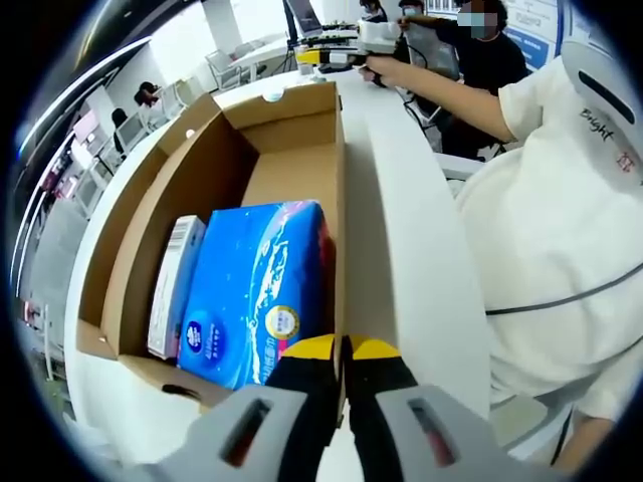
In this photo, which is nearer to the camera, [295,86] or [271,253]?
[271,253]

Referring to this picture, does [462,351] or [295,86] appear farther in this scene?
[295,86]

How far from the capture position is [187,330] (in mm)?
119

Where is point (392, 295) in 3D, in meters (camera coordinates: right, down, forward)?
(0.048, 0.043, 0.169)

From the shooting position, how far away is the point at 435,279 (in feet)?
0.556

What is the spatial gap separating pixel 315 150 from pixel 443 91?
0.288m

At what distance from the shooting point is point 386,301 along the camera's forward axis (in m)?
0.167

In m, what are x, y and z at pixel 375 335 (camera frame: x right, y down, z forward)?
(0.032, 0.072, 0.155)

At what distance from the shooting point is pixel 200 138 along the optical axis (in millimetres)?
188

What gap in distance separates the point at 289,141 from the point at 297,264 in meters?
0.211

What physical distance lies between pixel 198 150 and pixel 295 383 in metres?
0.244

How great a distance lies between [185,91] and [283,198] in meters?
4.009

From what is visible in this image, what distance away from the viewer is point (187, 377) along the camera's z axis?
10.2 centimetres

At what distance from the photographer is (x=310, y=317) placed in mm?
130

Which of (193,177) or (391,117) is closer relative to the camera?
(193,177)

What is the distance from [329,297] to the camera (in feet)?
0.556

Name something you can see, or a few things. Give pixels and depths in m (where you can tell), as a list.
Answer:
- white shirt (543,232)
- narrow white carton (173,286): 0.128 m
- blue soft tissue pack (256,291): 0.126 m
- open cardboard shoe box (221,151): 0.227 m

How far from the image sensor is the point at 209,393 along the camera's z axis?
0.285 feet
